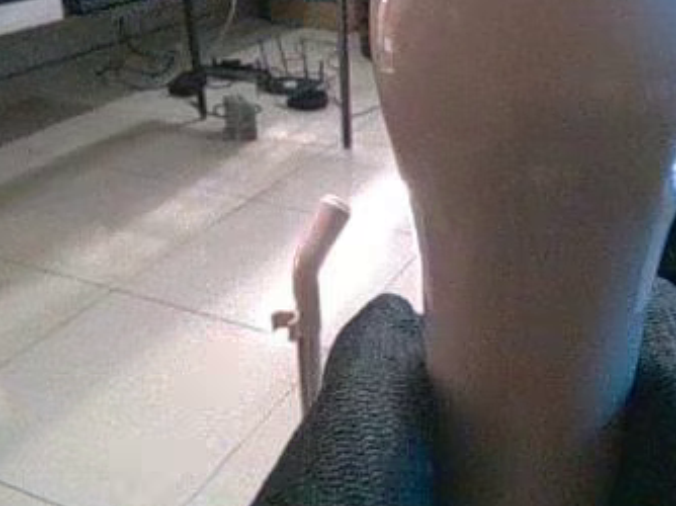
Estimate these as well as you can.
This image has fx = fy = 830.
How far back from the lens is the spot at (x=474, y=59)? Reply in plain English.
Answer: 6.1cm from the camera.
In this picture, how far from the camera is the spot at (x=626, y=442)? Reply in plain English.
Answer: I'd say 7.6cm.
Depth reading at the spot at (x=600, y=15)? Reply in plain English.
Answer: Around 5.9cm.
